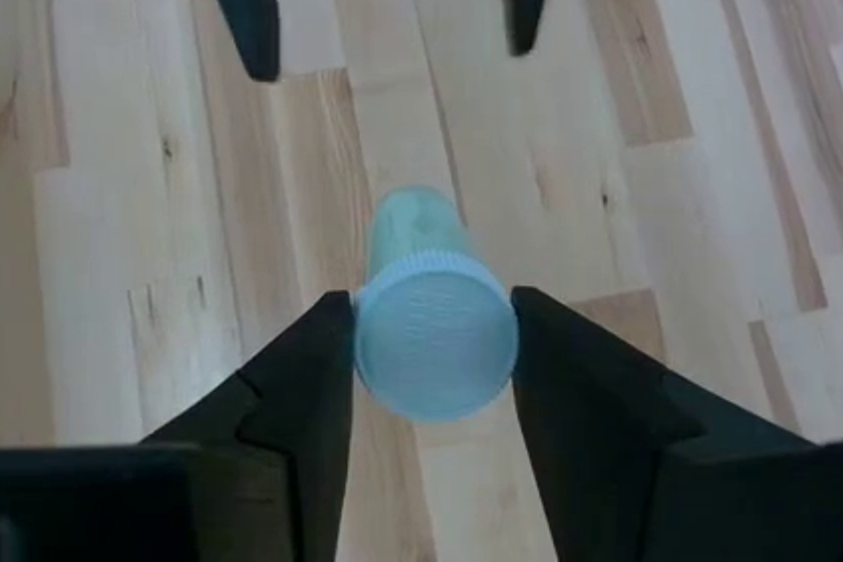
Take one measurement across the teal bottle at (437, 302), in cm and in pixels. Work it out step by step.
True span ≈ 2.4 cm
Edge pixels: (352, 306), (510, 300)
Apparent span = √((510 - 352)² + (306 - 300)²) = 158 px
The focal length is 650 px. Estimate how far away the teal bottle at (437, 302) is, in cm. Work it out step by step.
Distance from the camera = focal length · true span / apparent span = 650 · 2.4 / 158 = 9.9 cm
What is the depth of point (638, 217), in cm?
33.9
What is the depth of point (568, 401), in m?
0.078
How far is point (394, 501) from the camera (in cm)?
31.3
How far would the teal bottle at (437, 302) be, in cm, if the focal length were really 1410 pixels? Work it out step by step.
Distance from the camera = focal length · true span / apparent span = 1410 · 2.4 / 158 = 21.4 cm
